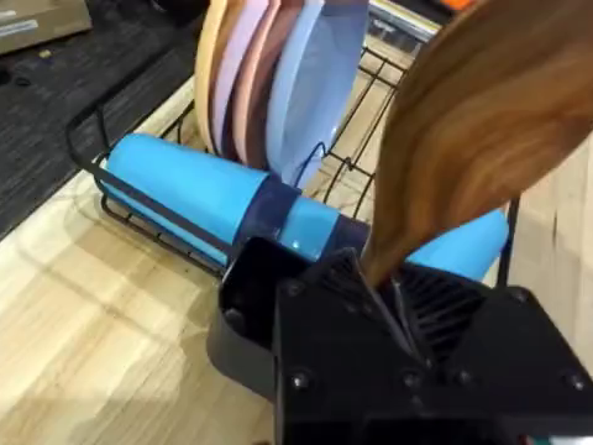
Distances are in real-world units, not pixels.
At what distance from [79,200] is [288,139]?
176mm

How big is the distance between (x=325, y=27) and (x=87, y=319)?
28.9 centimetres

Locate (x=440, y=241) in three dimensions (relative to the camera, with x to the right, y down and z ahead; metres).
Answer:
(0.096, 0.013, 0.308)

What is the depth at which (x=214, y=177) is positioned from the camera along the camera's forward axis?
296 mm

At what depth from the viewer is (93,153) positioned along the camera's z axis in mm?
1295

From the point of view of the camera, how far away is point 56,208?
1.123 ft

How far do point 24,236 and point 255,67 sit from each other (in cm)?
21.1

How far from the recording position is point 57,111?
133.9 cm

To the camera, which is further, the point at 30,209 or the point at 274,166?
the point at 30,209

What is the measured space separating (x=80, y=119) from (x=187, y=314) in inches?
6.11

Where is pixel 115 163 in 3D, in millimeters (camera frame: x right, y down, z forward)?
(-124, -40, 302)

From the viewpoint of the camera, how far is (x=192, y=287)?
1.124 feet

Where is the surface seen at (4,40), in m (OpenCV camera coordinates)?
(-0.903, -0.564, 1.343)

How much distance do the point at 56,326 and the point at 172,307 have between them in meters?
0.08

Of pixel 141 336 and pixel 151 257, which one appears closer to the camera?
pixel 141 336

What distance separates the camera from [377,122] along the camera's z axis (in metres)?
0.51

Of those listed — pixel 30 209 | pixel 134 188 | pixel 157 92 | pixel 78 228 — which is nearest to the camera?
pixel 134 188

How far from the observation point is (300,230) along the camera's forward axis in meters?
0.29

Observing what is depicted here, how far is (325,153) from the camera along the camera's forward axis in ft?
1.39

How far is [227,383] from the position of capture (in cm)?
31.4

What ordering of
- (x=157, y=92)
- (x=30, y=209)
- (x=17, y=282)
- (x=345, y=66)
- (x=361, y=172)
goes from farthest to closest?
(x=157, y=92)
(x=30, y=209)
(x=361, y=172)
(x=345, y=66)
(x=17, y=282)

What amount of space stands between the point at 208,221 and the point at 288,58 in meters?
0.11

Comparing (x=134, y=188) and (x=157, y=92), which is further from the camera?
(x=157, y=92)
